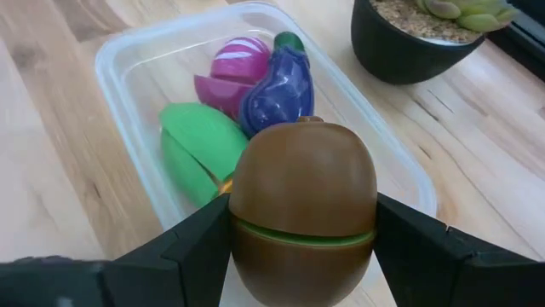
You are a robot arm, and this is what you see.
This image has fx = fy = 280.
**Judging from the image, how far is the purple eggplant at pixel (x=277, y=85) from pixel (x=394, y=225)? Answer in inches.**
Just about 3.5 in.

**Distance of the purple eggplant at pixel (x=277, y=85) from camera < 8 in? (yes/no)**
yes

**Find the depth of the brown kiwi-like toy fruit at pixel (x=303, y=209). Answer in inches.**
Looks like 3.1 in.

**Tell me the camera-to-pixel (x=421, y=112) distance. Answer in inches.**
Depth: 9.3 in.

